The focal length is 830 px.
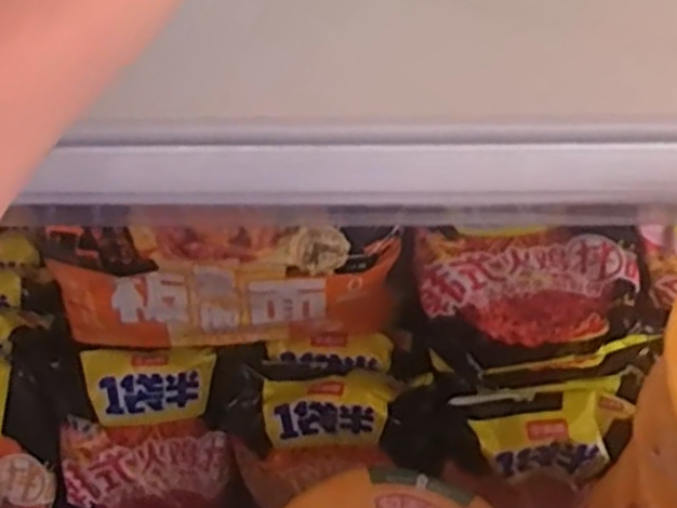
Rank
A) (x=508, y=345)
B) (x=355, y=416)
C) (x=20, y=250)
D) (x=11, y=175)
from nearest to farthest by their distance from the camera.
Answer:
1. (x=11, y=175)
2. (x=508, y=345)
3. (x=355, y=416)
4. (x=20, y=250)

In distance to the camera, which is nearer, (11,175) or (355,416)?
(11,175)

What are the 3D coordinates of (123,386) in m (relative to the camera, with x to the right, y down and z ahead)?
(-0.159, 0.098, 0.611)

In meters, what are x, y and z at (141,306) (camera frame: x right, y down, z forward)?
(-0.139, 0.037, 0.580)

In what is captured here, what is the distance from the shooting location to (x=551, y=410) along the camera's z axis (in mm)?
573

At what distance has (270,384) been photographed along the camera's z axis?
24.20 inches

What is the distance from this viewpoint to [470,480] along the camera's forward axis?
58.2cm

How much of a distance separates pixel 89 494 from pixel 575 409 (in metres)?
0.369

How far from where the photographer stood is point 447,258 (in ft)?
1.851

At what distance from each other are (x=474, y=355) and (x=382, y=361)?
0.101 meters

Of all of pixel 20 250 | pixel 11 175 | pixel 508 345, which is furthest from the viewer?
pixel 20 250

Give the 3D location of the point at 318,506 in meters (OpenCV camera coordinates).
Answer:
(-0.011, 0.145, 0.473)

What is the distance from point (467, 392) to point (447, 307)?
0.250ft

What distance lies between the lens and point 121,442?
62.0 cm

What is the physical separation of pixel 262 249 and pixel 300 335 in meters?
0.110

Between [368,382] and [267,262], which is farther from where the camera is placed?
[368,382]

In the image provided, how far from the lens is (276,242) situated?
0.537 meters

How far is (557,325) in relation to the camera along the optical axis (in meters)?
0.525

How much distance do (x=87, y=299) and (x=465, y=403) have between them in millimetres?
275

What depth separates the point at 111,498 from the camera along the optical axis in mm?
631

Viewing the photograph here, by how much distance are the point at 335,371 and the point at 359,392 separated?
3.1 cm

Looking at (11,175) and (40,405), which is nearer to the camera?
(11,175)

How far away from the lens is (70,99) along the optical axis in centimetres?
30.9
